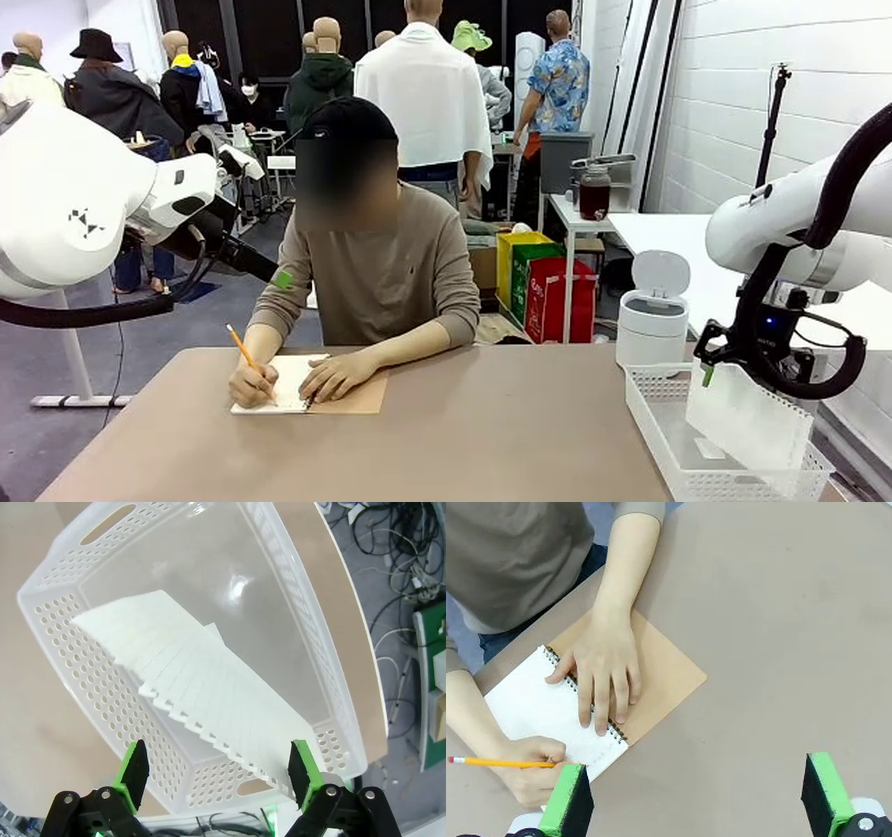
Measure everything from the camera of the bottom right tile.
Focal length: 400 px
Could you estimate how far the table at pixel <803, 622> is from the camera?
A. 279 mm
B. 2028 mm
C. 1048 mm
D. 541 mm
D
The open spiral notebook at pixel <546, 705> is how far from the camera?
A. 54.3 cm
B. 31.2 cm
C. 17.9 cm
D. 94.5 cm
A
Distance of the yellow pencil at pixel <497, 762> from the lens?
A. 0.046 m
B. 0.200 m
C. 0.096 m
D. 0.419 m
D
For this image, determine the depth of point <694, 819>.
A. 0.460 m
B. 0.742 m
A
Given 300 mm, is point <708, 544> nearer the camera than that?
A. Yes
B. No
B
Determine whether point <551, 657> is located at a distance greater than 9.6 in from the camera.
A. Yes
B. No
A
